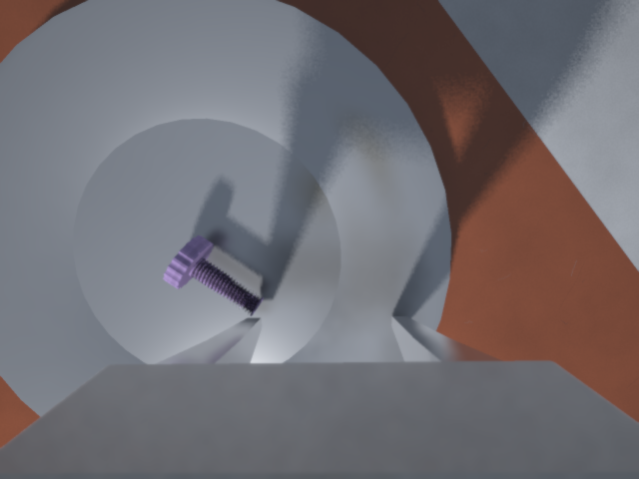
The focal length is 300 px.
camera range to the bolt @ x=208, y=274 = 129 mm
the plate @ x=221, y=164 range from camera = 137 mm
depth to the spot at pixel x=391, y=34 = 132 mm
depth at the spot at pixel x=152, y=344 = 151 mm
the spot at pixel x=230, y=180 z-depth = 138 mm
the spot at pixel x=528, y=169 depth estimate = 140 mm
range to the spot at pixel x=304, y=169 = 137 mm
